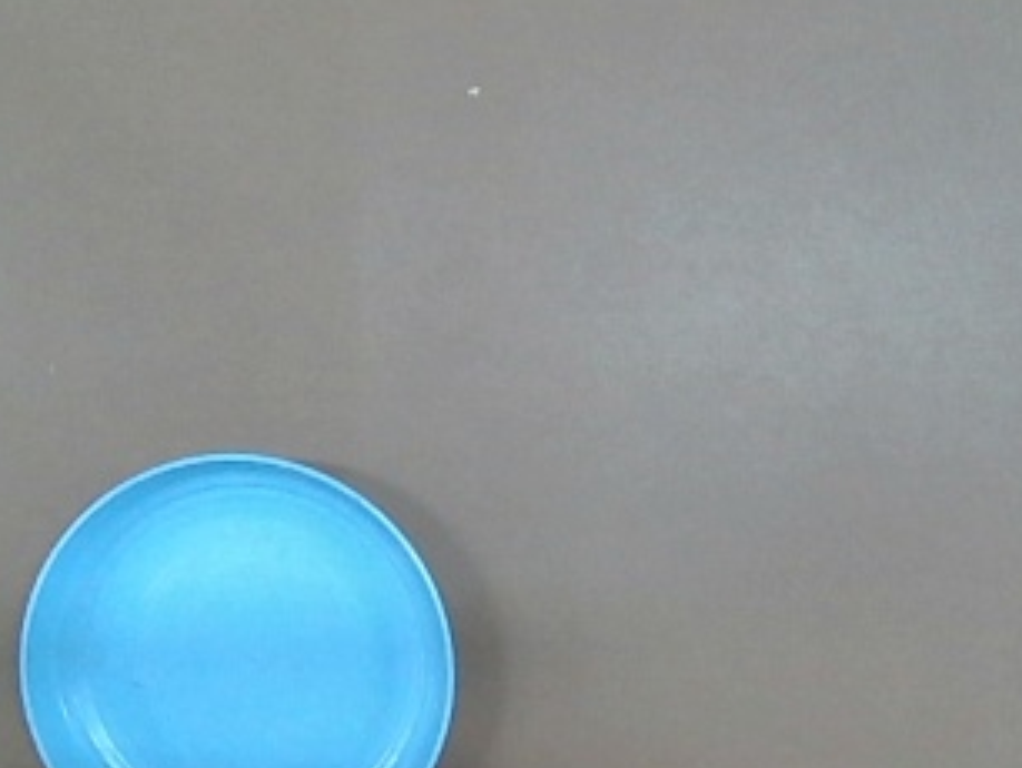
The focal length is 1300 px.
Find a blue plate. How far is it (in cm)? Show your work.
Pixel: (232, 629)
Endpoints: (21, 669), (452, 669)
Size in pixels = 452 − 21 = 431 px
Physical size ≈ 19.6 cm
Distance from the camera = focal length × physical size ÷ size in pixels = 1300 × 19.6 ÷ 431 = 59.1 cm
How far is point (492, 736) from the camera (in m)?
0.608
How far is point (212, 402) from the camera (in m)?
0.596
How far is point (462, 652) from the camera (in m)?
0.605
